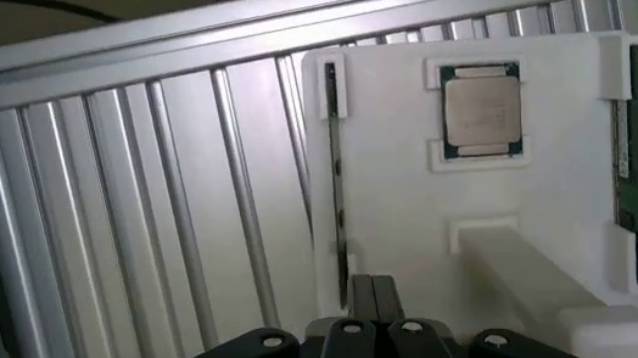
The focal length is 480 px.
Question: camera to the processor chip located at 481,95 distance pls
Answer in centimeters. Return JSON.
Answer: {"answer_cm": 26.9}

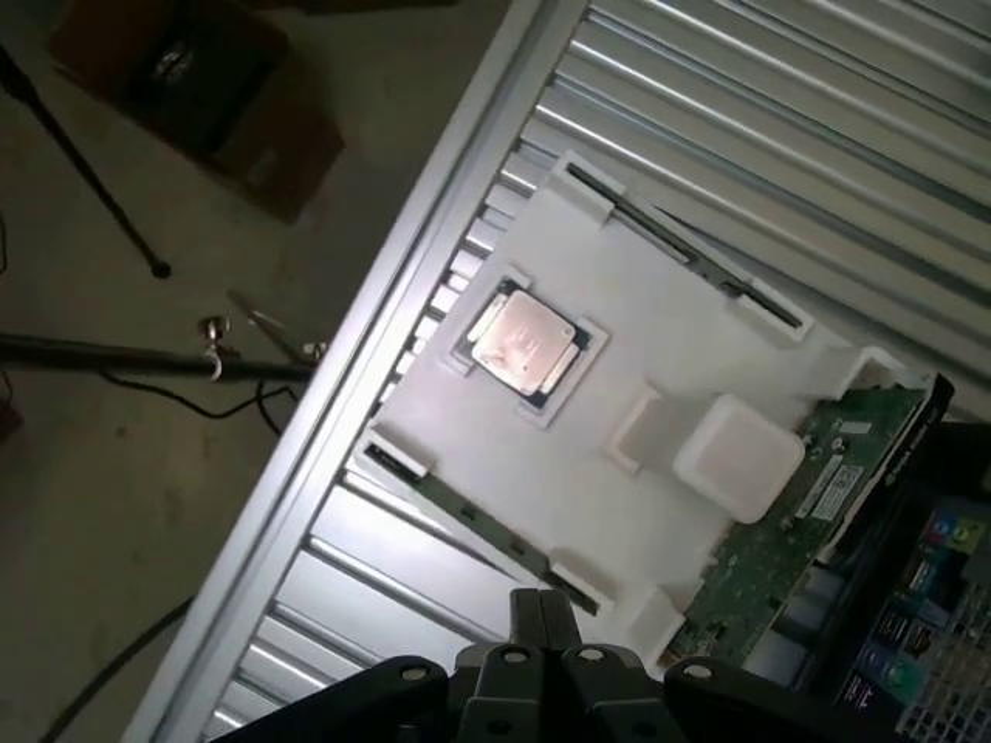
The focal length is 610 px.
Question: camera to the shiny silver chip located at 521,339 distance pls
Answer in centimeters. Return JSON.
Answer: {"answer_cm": 30.2}

